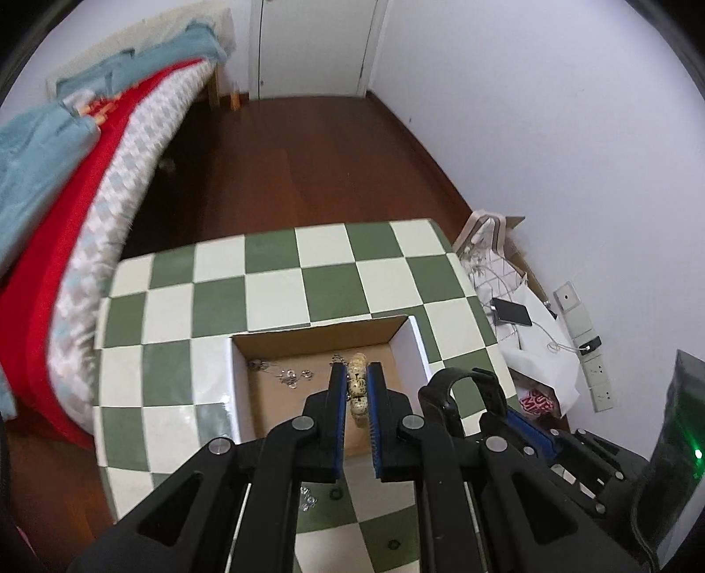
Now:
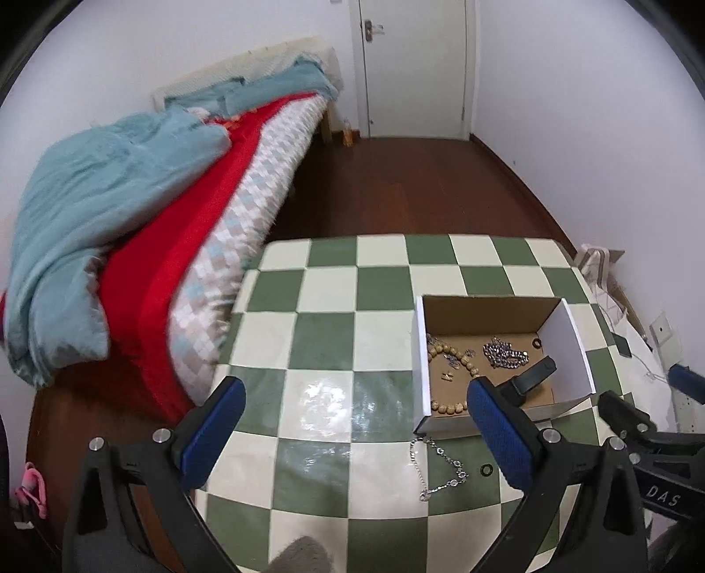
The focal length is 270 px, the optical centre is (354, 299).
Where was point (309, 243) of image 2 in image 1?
[151, 258]
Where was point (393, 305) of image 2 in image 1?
[226, 327]
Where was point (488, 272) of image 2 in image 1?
[337, 273]
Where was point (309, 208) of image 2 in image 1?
[188, 184]
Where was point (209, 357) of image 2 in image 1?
[87, 397]
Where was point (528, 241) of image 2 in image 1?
[393, 226]
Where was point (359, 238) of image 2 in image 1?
[199, 246]
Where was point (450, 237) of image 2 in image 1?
[297, 232]
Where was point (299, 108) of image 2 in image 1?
[178, 79]
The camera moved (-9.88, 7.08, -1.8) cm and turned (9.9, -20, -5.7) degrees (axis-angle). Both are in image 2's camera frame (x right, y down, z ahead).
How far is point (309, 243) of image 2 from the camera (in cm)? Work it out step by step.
In image 1: (151, 258)
Lens distortion: too large to triangulate
Estimated depth ≈ 43.5 cm
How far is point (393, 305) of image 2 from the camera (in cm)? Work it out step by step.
In image 1: (226, 327)
Lens distortion: too large to triangulate
Estimated depth ≈ 34.5 cm
